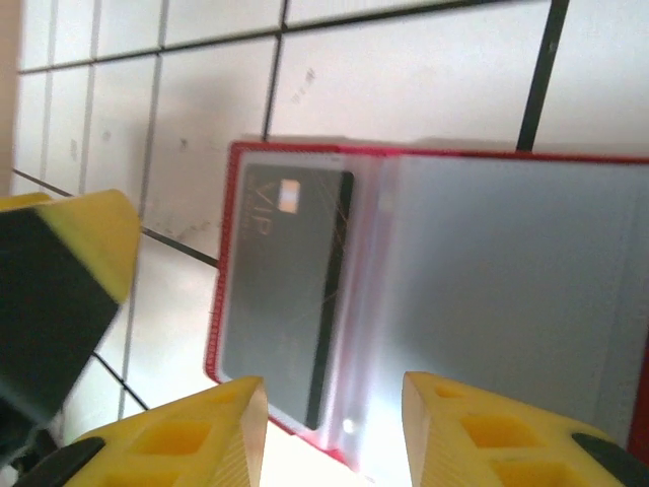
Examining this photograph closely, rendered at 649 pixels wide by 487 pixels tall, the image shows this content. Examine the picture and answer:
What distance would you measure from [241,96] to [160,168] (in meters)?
0.075

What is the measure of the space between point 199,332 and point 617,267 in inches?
6.66

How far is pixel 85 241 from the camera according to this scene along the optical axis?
0.362 feet

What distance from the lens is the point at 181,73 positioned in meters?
0.205

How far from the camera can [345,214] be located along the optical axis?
12.3 cm

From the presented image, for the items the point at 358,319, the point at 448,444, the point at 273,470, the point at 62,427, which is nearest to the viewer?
the point at 448,444

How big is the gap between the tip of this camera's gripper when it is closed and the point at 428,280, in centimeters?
4.1

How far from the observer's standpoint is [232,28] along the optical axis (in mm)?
177

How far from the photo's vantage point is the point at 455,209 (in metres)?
0.105

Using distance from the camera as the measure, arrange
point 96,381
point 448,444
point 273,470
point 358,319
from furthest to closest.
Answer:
point 96,381 > point 273,470 > point 358,319 > point 448,444

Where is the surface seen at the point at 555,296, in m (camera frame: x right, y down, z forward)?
(0.053, 0.011, 0.091)

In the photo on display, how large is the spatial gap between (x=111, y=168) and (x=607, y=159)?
27.0cm

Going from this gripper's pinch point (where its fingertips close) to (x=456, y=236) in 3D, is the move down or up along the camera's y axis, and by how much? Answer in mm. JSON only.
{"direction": "up", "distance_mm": 37}

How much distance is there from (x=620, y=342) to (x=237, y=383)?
8.1cm

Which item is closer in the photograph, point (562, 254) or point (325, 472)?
point (562, 254)

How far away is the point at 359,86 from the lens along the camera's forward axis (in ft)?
0.434

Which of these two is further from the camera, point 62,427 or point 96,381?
point 62,427

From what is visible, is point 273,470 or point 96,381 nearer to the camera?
point 273,470

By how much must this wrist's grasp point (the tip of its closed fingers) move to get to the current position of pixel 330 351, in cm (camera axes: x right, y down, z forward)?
(0.0, -0.1, 3.5)

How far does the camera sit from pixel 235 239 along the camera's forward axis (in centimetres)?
16.0

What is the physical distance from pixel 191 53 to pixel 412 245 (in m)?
0.157

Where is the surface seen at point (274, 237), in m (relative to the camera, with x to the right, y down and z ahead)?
(-0.018, -0.004, 0.145)

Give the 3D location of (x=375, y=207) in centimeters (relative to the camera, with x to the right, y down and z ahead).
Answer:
(1.5, -1.2, 12.0)

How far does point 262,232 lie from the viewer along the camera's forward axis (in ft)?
0.491

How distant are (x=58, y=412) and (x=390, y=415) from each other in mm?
93

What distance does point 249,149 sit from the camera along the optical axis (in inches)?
6.31

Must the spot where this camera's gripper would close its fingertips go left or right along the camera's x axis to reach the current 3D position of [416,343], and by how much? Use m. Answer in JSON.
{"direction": "right", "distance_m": 0.024}
